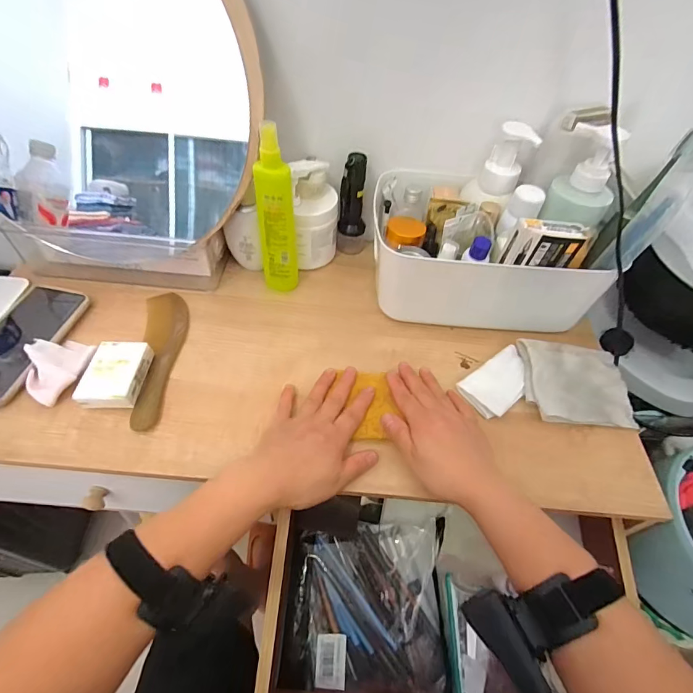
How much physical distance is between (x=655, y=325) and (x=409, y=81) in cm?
47.0

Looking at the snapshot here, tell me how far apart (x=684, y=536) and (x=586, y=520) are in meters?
0.10

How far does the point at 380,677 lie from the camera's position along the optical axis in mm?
407

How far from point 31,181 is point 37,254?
14.5cm

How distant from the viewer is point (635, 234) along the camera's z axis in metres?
0.42

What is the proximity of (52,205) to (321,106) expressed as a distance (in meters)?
0.44

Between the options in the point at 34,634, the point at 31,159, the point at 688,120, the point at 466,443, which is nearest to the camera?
the point at 34,634

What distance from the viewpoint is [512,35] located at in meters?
0.49

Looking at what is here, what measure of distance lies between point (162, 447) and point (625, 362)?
64.2 cm

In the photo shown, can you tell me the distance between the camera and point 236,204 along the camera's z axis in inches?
19.15

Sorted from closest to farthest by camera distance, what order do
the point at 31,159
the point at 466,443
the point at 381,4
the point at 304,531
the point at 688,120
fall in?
the point at 466,443 → the point at 304,531 → the point at 381,4 → the point at 31,159 → the point at 688,120

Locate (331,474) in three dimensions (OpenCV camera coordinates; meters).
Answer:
(-0.013, 0.119, 0.367)

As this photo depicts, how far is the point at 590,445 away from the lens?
44.0cm

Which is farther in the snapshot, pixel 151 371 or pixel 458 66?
pixel 458 66

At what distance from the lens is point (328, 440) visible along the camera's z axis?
0.39m

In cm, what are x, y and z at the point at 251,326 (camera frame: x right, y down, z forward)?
(-12.5, -2.6, 52.5)

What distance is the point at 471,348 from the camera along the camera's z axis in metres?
0.52

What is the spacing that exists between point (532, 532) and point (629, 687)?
9.7 cm

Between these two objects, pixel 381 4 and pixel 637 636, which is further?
pixel 381 4

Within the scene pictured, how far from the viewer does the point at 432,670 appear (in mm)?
406

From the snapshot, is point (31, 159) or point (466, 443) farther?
point (31, 159)

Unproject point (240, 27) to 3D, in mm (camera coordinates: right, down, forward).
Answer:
(-104, -312, 391)

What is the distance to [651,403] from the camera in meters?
0.58
